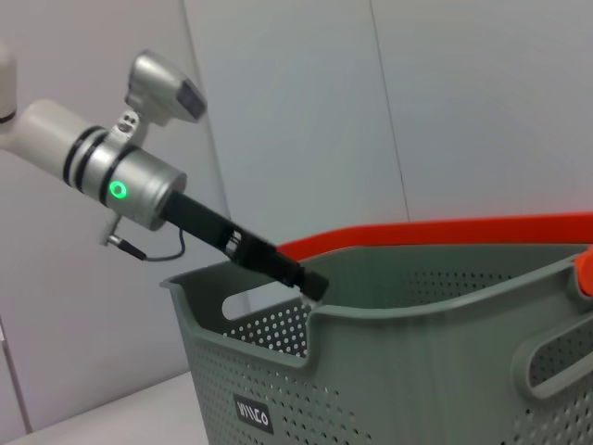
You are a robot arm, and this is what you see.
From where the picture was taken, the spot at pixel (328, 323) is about 30.7 centimeters away.
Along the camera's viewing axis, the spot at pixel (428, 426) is 28.2 centimeters out.
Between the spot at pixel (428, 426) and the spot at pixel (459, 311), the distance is 6.1 centimeters.
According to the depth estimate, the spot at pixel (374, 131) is 63.4 centimeters from the camera.
